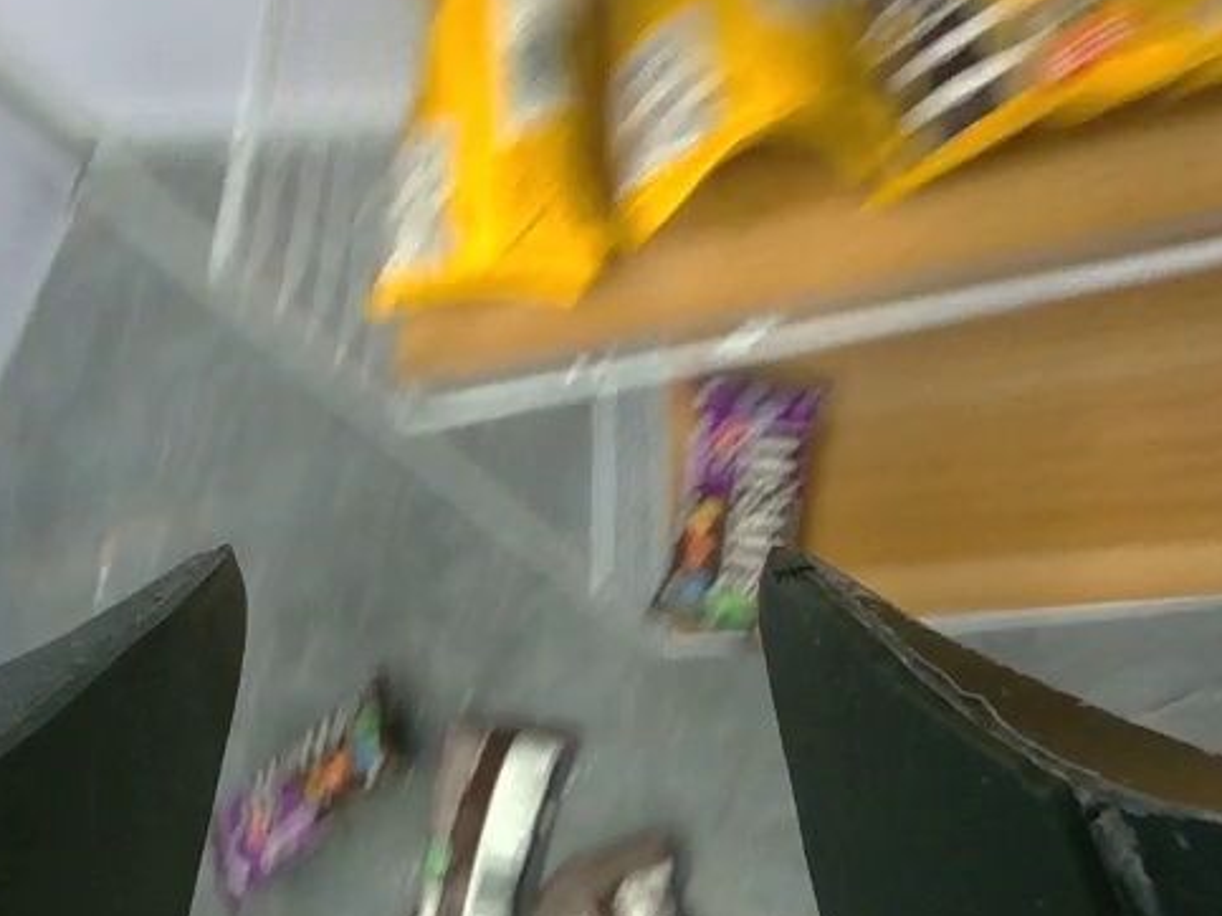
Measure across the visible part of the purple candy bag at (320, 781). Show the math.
Real size ~ 11.3 cm
Endpoints: (218, 865), (396, 719)
Size in the image = sqrt((396 - 218)**2 + (865 - 719)**2) = 230 px
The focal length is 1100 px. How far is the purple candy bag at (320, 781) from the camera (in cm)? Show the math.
Distance = focal length * real size / size in the image = 1100 * 11.3 / 230 = 54.0 cm
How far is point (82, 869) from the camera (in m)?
0.093
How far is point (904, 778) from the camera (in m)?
0.096
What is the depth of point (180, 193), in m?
0.801
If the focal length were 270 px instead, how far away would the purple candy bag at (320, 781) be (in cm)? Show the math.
Distance = focal length * real size / size in the image = 270 * 11.3 / 230 = 13.3 cm
